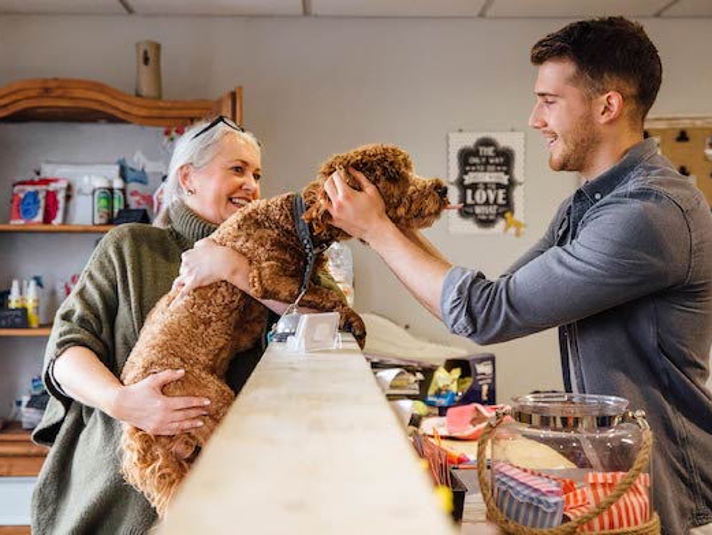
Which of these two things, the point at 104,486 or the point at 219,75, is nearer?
the point at 104,486

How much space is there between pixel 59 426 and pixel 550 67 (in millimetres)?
1345

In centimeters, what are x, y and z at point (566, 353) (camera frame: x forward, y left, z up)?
(147, -42, -17)

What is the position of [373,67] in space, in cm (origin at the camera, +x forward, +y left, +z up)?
(391, -9, 105)

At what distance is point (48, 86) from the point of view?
3335mm

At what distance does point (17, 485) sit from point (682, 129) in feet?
12.2

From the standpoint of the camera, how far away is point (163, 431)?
1.29 metres

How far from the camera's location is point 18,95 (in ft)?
11.0

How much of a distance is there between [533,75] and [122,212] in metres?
2.22

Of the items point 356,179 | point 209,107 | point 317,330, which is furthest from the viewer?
point 209,107

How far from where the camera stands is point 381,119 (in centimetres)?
392

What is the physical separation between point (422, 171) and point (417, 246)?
8.14 ft

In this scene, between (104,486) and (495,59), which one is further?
(495,59)

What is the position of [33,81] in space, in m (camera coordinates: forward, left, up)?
(3.35, 1.47, 0.85)

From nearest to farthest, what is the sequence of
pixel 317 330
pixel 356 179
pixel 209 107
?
pixel 317 330
pixel 356 179
pixel 209 107

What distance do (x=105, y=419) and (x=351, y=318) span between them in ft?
1.95

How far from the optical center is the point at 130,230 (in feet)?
5.59

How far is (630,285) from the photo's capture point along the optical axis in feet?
4.10

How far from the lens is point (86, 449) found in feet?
5.23

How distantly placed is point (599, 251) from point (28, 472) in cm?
291

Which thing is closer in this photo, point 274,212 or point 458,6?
point 274,212

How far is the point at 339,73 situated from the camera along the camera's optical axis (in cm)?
390

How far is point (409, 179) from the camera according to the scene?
1.53 m
